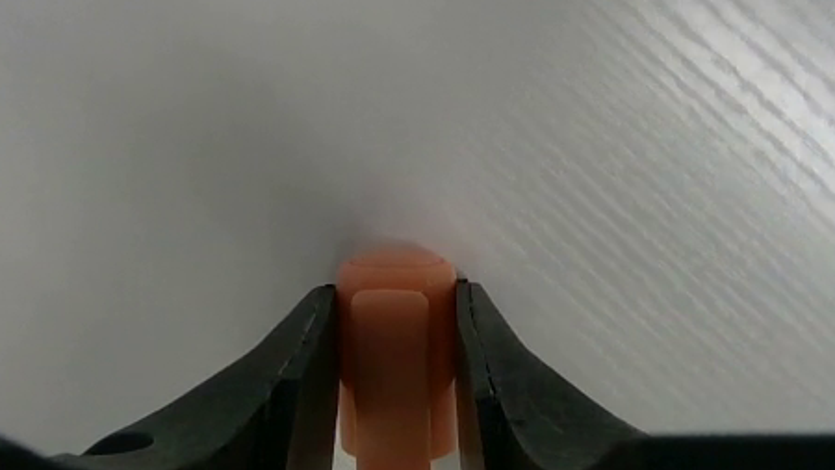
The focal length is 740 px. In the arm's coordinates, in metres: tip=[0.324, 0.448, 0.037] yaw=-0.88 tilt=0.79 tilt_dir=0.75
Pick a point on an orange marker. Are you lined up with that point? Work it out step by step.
Orange marker: at (398, 340)
Spot straight below the gripper: (398, 302)
Gap right in the image ≈ 0.002 m
Gap up in the image ≈ -0.002 m
Image right, in the arm's axes = (cos(yaw), sin(yaw)) = (cos(-0.88), sin(-0.88)) = (0.637, -0.771)
Image up, in the arm's axes = (-sin(yaw), cos(yaw)) = (0.771, 0.637)
Move = gap right * image right + gap up * image up = 0.002 * (0.637, -0.771) + (-0.002) * (0.771, 0.637) = (0.000, -0.003) m
Goal = tip + move = (0.324, 0.448) + (0.000, -0.003) = (0.324, 0.445) m
Distance to move = sqrt(0.000^2 + (-0.003)^2) = 0.003 m
Lined up (within 0.02 m)? 0.003 < 0.02, so yes
